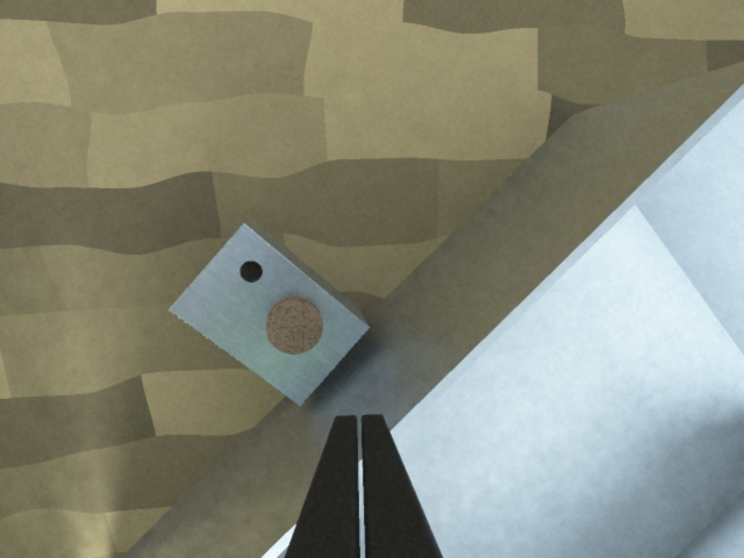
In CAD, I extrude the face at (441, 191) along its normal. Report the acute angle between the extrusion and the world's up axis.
0 degrees
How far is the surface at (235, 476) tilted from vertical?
0 degrees
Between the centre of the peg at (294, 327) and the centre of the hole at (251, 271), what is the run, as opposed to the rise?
3.3 cm
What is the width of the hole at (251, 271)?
1.1 cm
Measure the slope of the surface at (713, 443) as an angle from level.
0 degrees
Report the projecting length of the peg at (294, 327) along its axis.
0.7 cm
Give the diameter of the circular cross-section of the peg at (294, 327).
2.7 cm
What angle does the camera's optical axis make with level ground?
76 degrees
